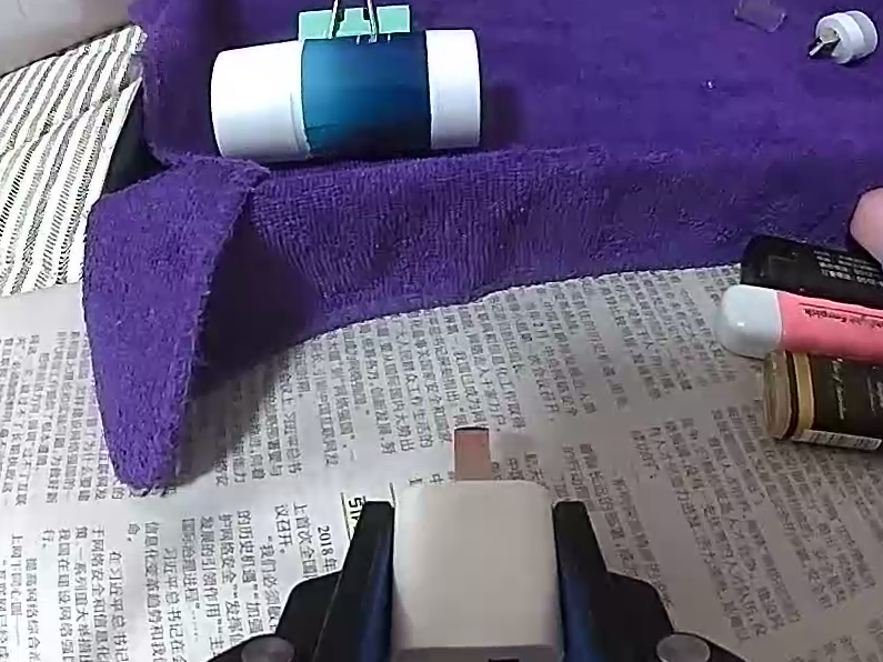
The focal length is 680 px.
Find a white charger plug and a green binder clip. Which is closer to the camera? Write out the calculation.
White charger plug: at (475, 598), depth ≈ 9.4 cm
Green binder clip: at (357, 20), depth ≈ 22.4 cm
Comparison: 9.4 < 22.4
Answer: white charger plug
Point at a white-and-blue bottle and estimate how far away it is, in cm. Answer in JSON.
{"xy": [345, 94], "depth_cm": 17.3}
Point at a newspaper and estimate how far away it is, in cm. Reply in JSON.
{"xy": [40, 470], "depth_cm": 13.1}
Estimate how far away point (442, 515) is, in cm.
10.2
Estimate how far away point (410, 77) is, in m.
0.17
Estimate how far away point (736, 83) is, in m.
0.23
